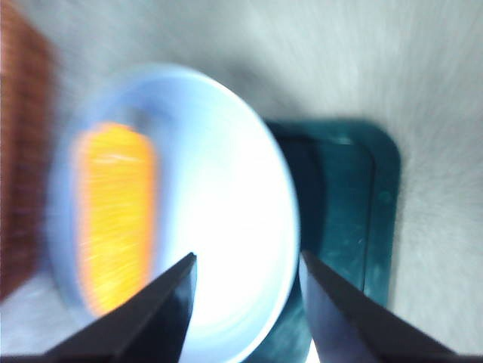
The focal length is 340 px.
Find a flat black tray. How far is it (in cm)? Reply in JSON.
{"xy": [355, 205], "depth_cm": 18.8}
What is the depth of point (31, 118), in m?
0.303
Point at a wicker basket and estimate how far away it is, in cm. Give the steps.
Location: (23, 151)
Opposite edges: (27, 22), (27, 278)
Size in pixels = 278 - 22 = 256 px
Real size: about 23.0 cm
Depth = focal length * real size / size in pixels = 340 * 23.0 / 256 = 30.5 cm
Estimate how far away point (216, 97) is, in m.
0.209
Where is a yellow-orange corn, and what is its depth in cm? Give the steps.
Location: (114, 212)
Opposite edges: (78, 218), (154, 220)
Size in pixels = sqrt((154 - 78)^2 + (220 - 218)^2) = 76 px
Real size: about 4.9 cm
Depth = focal length * real size / size in pixels = 340 * 4.9 / 76 = 21.9 cm
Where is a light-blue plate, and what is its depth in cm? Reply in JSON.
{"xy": [227, 228], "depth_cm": 22.4}
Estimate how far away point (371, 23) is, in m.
0.189
